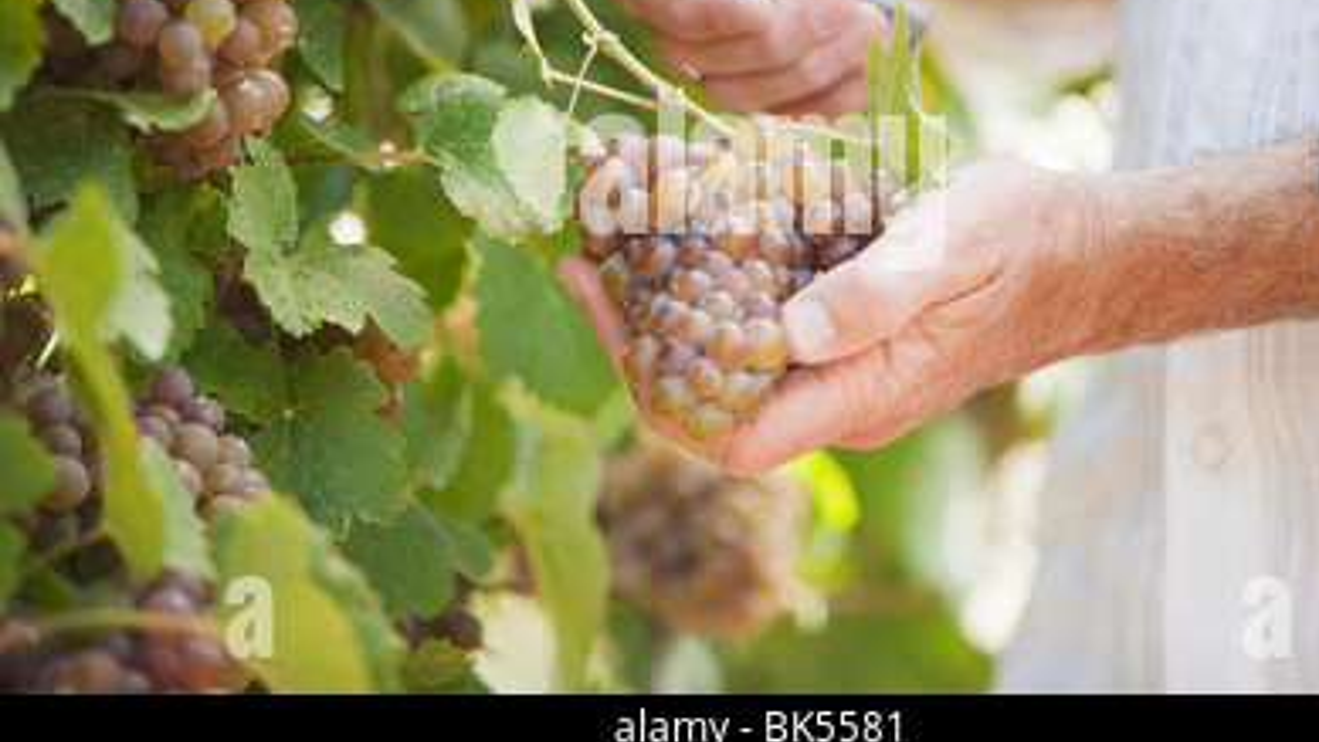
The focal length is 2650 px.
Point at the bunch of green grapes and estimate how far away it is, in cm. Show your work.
Location: (717, 259)
Edge pixels: (645, 394), (784, 127)
Size in pixels = sqrt((784 - 645)**2 + (394 - 127)**2) = 301 px
Physical size ~ 11.1 cm
Distance from the camera = focal length * physical size / size in pixels = 2650 * 11.1 / 301 = 97.7 cm
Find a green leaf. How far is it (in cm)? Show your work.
Location: (93, 371)
Edge pixels: (79, 191), (144, 577)
Size in pixels = sqrt((144 - 79)**2 + (577 - 191)**2) = 391 px
Physical size ~ 11.5 cm
Distance from the camera = focal length * physical size / size in pixels = 2650 * 11.5 / 391 = 77.9 cm
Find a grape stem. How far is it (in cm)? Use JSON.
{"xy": [625, 52], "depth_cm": 99.5}
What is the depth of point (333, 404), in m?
0.97
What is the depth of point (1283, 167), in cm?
110.1
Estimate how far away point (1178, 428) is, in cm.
126.1
